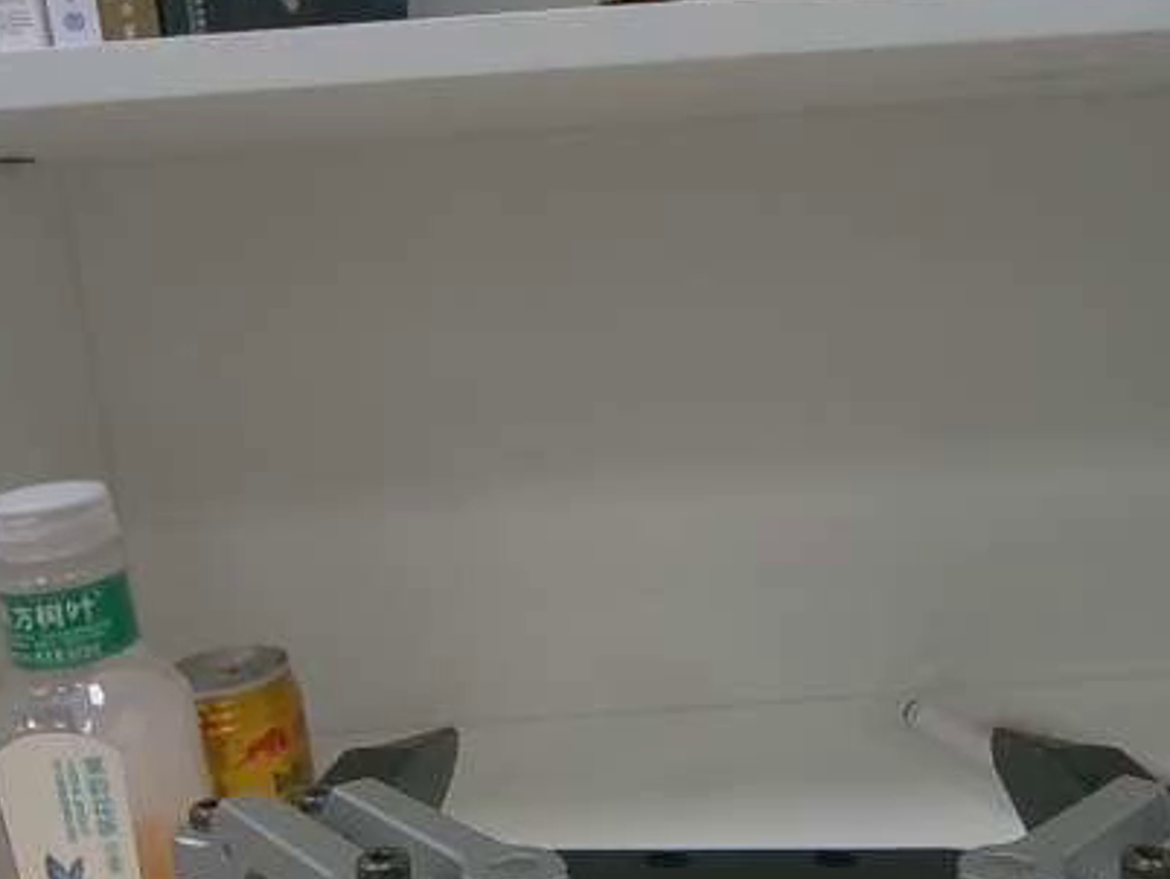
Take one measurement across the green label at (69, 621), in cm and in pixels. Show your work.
Physical span ≈ 2.5 cm
Edges: (64, 592), (77, 664)
Apparent span = √((77 - 64)² + (664 - 592)²) = 73 px
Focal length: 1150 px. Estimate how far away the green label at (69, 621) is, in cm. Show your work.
Depth = focal length · physical span / apparent span = 1150 · 2.5 / 73 = 39.4 cm
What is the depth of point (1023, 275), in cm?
61.2
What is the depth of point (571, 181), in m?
0.596
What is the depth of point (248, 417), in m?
0.624
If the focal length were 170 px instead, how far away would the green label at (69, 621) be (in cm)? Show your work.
Depth = focal length · physical span / apparent span = 170 · 2.5 / 73 = 5.8 cm
